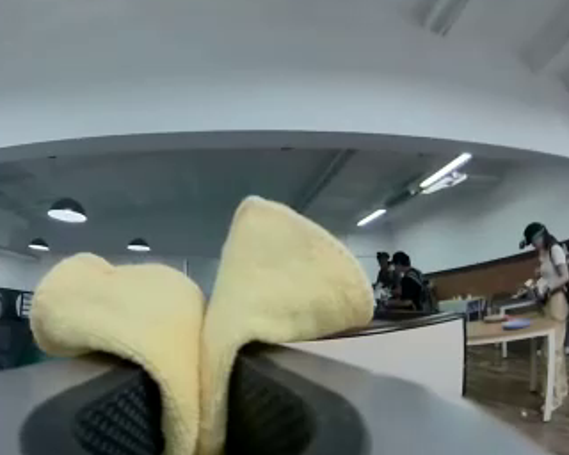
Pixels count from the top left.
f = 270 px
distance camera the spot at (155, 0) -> 1.54 meters.
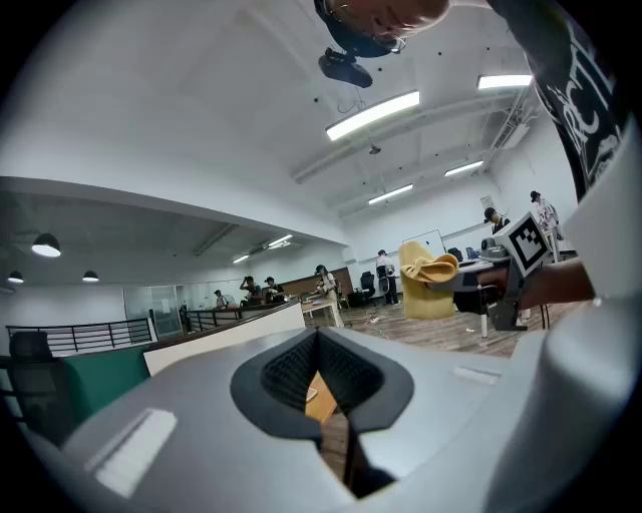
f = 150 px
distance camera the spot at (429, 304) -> 0.20 meters.
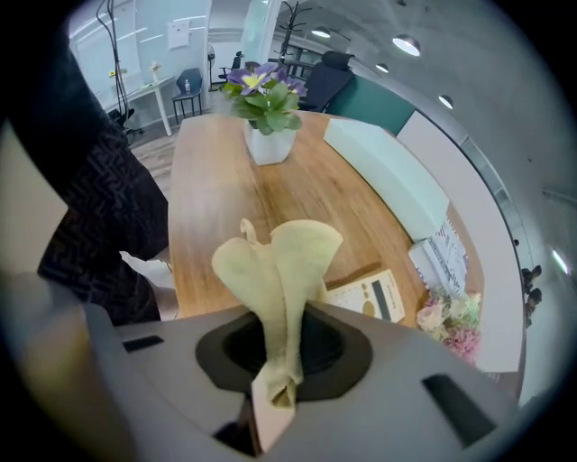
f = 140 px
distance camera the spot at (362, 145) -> 0.25 meters.
